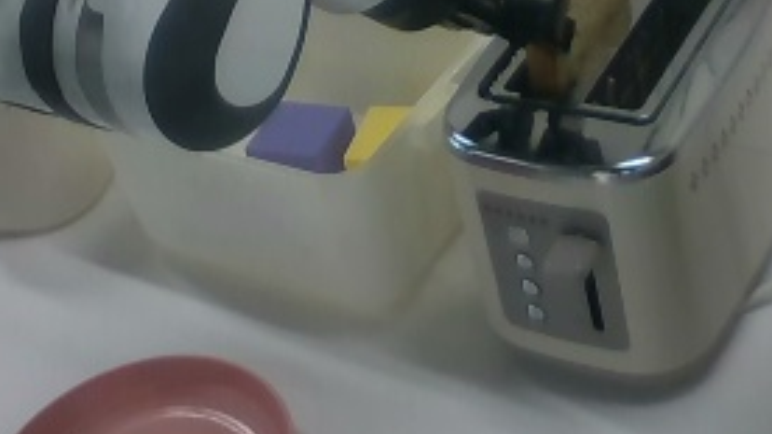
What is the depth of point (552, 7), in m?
0.909
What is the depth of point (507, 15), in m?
0.955
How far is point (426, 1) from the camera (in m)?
0.887
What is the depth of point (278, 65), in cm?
77.7
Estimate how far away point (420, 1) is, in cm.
88.4
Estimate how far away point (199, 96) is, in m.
0.753
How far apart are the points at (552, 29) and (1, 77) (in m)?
0.306
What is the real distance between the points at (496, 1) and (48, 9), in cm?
25.1
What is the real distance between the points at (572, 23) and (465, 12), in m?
0.094
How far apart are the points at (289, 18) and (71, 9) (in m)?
0.101
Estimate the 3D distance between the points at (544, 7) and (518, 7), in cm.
5.1
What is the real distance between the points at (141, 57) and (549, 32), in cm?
28.5
